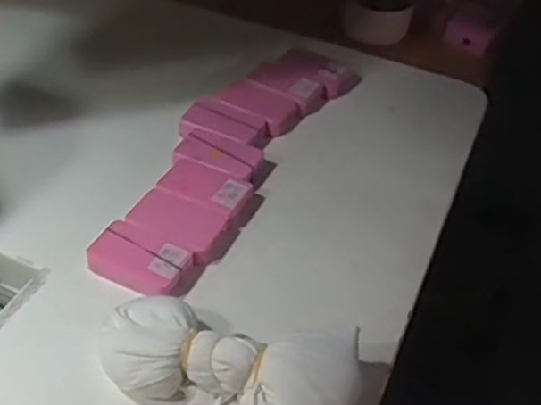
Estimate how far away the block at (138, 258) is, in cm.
47.8
